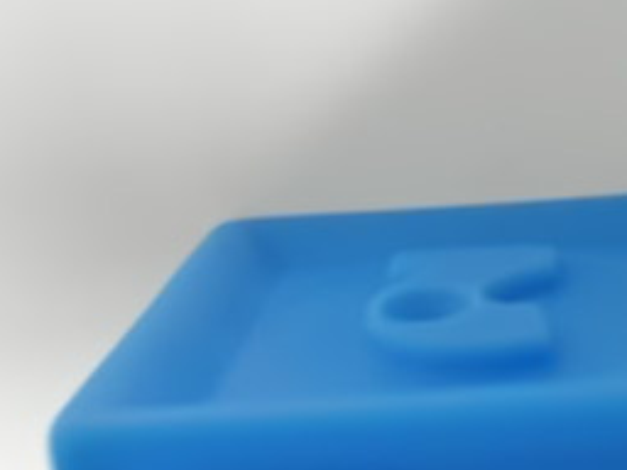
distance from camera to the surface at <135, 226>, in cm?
Approx. 13.8 cm
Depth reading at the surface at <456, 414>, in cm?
Approx. 8.4 cm
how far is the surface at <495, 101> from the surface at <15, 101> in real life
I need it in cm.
Approx. 5.0 cm
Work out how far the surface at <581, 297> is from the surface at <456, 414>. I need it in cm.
Approx. 2.6 cm
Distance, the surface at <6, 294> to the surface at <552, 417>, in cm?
Approx. 7.7 cm
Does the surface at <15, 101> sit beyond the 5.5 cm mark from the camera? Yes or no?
Yes
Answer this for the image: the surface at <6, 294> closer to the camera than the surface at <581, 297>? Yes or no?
No
